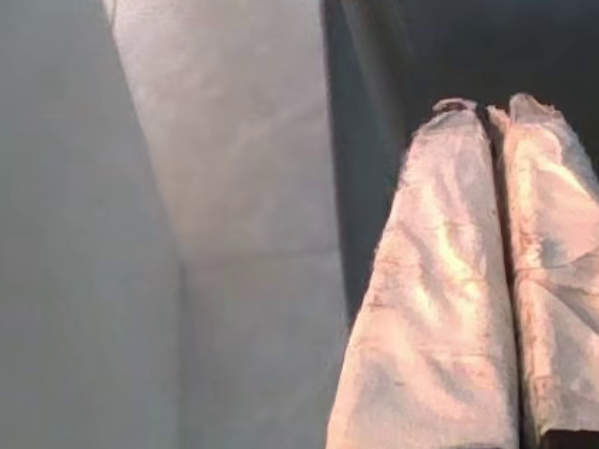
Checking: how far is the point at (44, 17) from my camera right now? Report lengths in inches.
24.8 inches
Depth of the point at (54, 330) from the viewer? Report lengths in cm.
56.6 centimeters
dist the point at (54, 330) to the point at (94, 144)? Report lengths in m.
0.205 meters
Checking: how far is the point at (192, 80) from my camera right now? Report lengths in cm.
130.4 centimeters
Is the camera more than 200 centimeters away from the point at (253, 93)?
No
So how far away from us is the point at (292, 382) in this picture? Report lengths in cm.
93.9 centimeters
